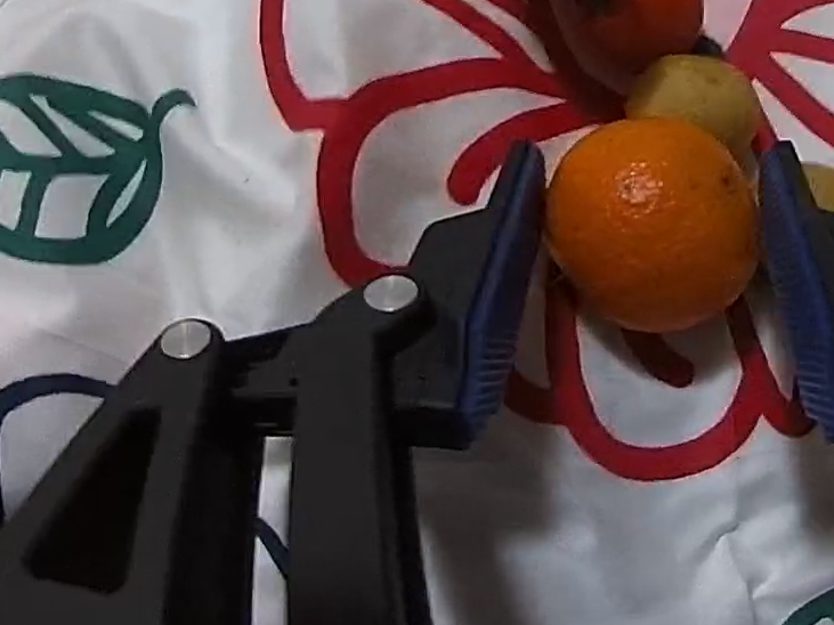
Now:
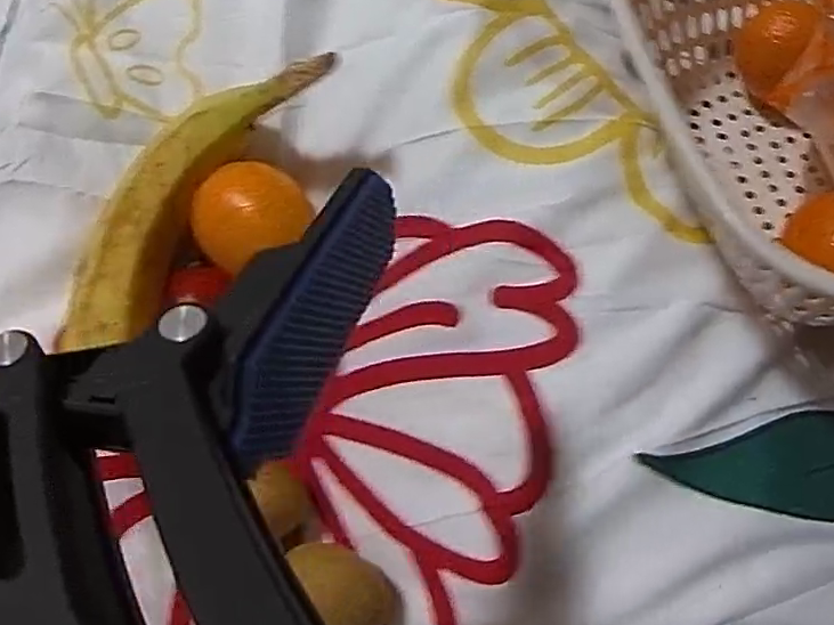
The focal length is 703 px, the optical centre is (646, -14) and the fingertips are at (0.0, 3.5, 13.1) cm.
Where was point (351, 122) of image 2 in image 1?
out of view
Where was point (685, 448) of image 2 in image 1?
out of view
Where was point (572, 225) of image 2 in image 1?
out of view
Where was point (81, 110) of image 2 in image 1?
out of view
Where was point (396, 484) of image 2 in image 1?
out of view
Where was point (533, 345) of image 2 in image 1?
out of view
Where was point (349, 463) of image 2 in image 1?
[804, 82]
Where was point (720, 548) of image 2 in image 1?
out of view
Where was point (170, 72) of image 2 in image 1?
out of view
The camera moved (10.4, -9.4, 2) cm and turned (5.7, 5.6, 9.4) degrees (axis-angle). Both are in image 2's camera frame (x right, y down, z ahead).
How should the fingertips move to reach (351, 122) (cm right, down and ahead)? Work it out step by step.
In image 1: out of view, so can't triangulate
Depth by eye ≈ 20.9 cm
Right of the camera ≈ -9.5 cm
Down from the camera ≈ 4.4 cm
From the fingertips = (right, down, depth) - fingertips = (-9.5, 4.4, 20.9) - (0.0, 3.5, 13.1) = (-9.5, 0.9, 7.8) cm
Between the fingers? no
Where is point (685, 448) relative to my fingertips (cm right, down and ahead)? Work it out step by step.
In image 1: out of view, so can't triangulate
Depth by eye ≈ 14.5 cm
Right of the camera ≈ 0.9 cm
Down from the camera ≈ 11.3 cm
From the fingertips = (right, down, depth) - fingertips = (0.9, 11.3, 14.5) - (0.0, 3.5, 13.1) = (0.9, 7.8, 1.4) cm
Between the fingers? no
